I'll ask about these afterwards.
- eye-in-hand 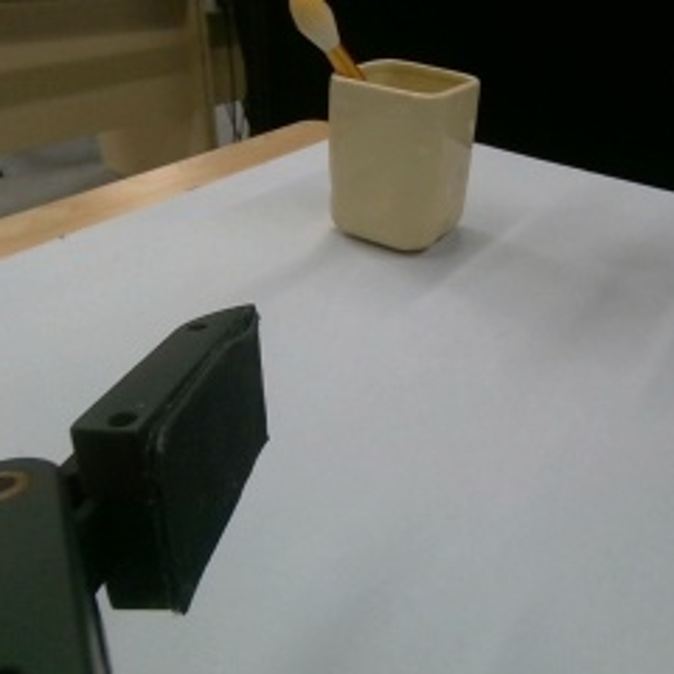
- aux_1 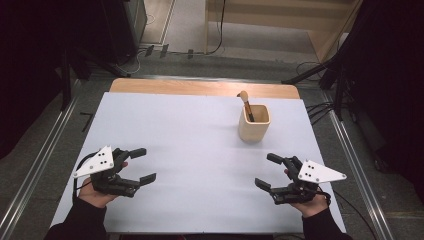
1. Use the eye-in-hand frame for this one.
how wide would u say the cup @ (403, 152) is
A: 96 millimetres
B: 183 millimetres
A
